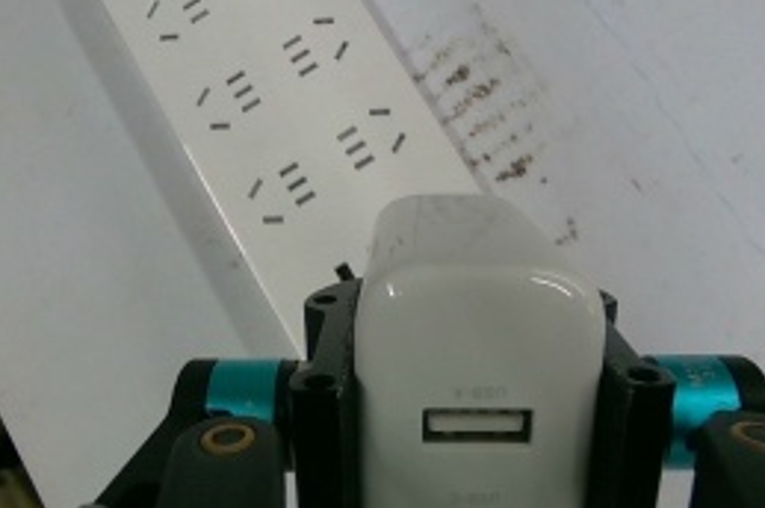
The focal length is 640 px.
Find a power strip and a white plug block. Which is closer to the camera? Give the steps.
Power strip: pixel (293, 107), depth ~ 23.9 cm
White plug block: pixel (479, 317), depth ~ 7.7 cm
Depths: 7.7 < 23.9
Closer to the camera: white plug block
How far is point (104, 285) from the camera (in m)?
0.272
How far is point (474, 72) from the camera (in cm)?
26.2
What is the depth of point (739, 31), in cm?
25.2
